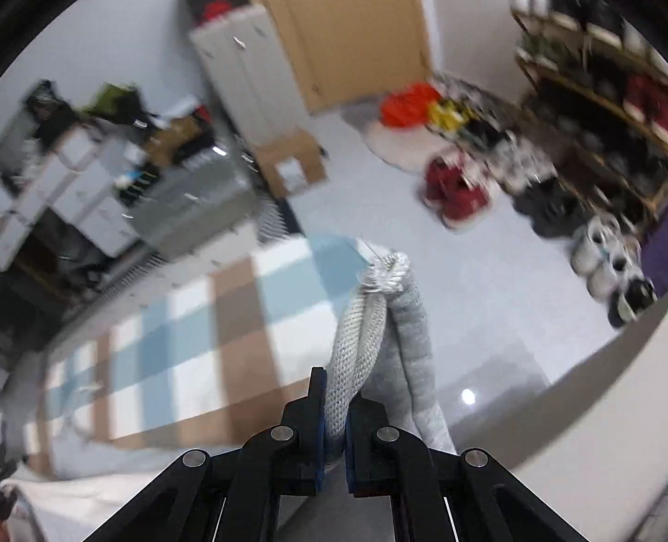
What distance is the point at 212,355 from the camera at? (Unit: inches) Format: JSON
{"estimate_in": 10.3}
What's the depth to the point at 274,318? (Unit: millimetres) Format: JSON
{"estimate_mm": 263}
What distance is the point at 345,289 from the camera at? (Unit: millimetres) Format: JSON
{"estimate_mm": 259}
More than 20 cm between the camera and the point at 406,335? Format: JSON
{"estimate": false}
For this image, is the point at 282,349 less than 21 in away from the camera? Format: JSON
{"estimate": true}
